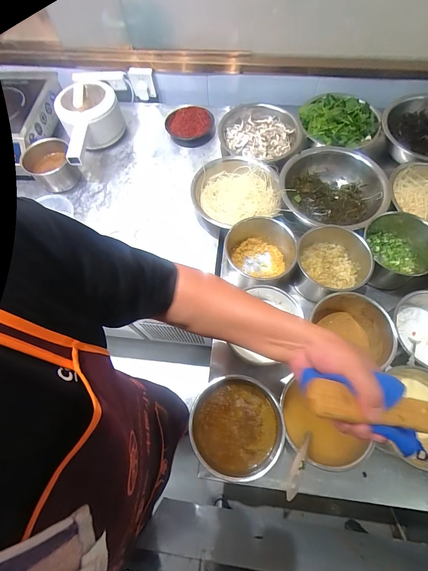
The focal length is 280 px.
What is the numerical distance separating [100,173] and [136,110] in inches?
12.72

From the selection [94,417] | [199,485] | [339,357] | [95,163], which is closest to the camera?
[94,417]

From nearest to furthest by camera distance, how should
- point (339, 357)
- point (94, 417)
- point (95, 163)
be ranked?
point (94, 417) < point (339, 357) < point (95, 163)

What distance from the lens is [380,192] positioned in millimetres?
748

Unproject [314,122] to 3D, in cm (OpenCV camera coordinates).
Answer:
(32.1, -52.2, 88.6)

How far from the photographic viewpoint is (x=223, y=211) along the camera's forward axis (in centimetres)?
79.5

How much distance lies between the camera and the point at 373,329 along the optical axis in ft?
2.163

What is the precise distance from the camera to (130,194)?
884mm

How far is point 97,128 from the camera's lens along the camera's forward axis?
3.028 ft

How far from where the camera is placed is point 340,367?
0.972 ft

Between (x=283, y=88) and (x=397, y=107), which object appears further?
(x=283, y=88)

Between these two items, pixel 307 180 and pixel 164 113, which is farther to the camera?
pixel 164 113

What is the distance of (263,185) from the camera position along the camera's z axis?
0.822 metres

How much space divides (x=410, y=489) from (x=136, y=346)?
1.209 m

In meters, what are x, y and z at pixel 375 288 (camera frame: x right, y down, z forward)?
(0.430, 0.008, 0.740)

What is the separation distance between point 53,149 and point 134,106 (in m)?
0.401

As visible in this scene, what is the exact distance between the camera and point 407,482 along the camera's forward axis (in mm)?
562

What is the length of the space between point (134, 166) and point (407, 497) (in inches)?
43.98

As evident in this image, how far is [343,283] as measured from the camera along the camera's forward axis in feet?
2.324

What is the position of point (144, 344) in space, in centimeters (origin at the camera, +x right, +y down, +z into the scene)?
(-36.4, 30.9, 145.3)

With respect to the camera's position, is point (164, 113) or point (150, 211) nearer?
point (150, 211)

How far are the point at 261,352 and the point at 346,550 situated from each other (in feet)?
2.337

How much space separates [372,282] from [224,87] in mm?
965
